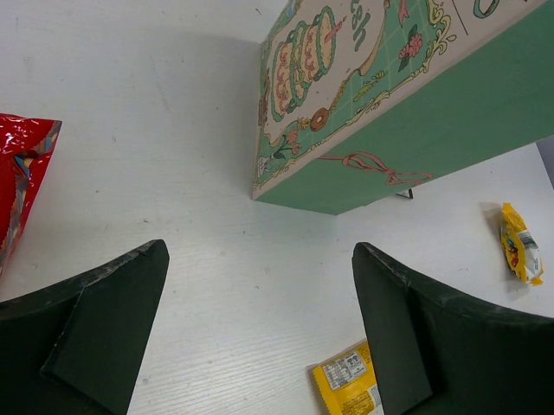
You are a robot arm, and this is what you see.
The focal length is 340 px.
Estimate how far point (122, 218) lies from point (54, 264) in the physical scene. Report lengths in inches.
2.5
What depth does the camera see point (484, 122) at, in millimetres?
189
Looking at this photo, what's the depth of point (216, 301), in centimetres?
31.4
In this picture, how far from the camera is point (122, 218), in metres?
0.296
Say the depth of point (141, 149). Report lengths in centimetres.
31.9
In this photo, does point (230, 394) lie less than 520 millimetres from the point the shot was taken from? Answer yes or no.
yes
